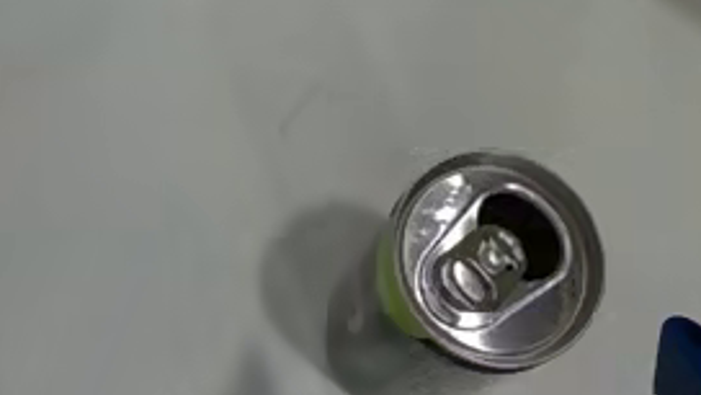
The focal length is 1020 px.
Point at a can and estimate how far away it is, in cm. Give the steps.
Pixel: (467, 274)
Opposite edges: (390, 221), (534, 365)
Span in the image = √((534 − 390)² + (365 − 221)²) = 204 px
True span ≈ 4.6 cm
Distance = focal length × true span ÷ span in the image = 1020 × 4.6 ÷ 204 = 23.0 cm
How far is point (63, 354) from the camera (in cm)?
31.1
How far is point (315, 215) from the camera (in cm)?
34.0
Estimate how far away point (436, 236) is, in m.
0.24
